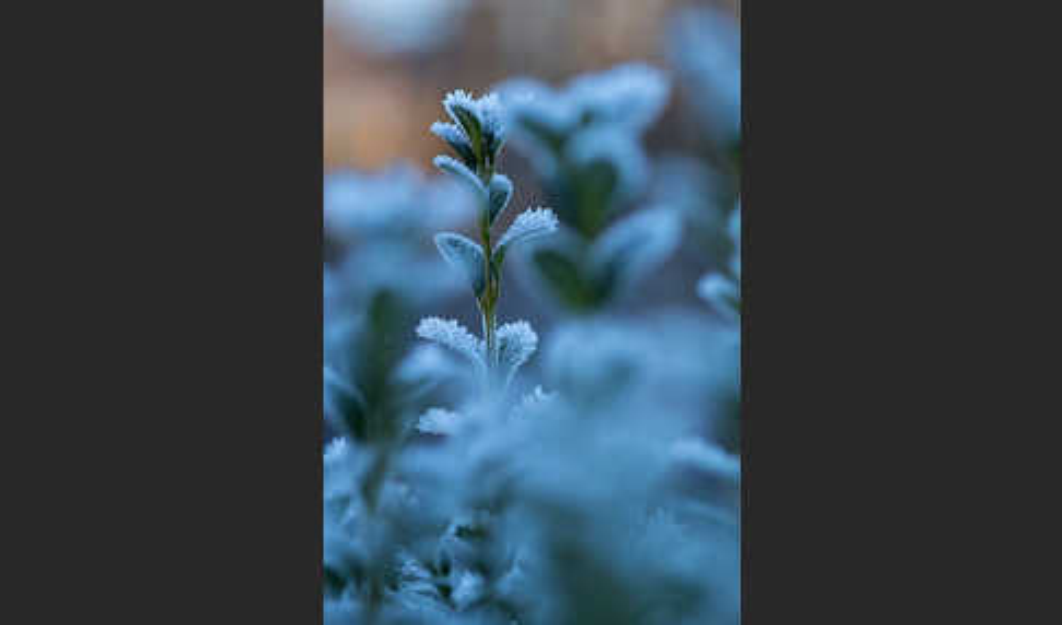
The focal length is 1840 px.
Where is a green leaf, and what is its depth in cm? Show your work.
Location: (464, 256)
Endpoints: (444, 232), (484, 287)
Apparent span = sqrt((484 - 444)^2 + (287 - 232)^2) = 68 px
Actual span: about 1.4 cm
Distance from the camera = focal length * actual span / apparent span = 1840 * 1.4 / 68 = 37.9 cm
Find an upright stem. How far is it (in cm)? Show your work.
Location: (490, 282)
Endpoints: (486, 167), (492, 376)
Apparent span = sqrt((492 - 486)^2 + (376 - 167)^2) = 209 px
Actual span: about 4.4 cm
Distance from the camera = focal length * actual span / apparent span = 1840 * 4.4 / 209 = 38.7 cm
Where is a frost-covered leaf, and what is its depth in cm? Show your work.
Location: (634, 250)
Endpoints: (595, 282), (676, 215)
Apparent span = sqrt((676 - 595)^2 + (282 - 215)^2) = 105 px
Actual span: about 2.1 cm
Distance from the camera = focal length * actual span / apparent span = 1840 * 2.1 / 105 = 36.8 cm
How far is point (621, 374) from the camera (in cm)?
35.3
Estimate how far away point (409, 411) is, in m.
0.39
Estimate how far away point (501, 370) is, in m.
0.39
